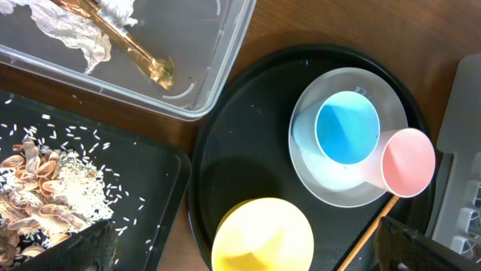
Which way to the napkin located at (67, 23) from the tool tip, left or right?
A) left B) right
A) left
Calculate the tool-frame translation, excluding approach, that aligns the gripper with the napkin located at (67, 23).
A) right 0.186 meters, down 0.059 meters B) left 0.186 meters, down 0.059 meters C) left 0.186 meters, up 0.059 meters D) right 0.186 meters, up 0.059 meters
C) left 0.186 meters, up 0.059 meters
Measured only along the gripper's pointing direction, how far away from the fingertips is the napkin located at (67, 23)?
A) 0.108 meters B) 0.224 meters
B) 0.224 meters
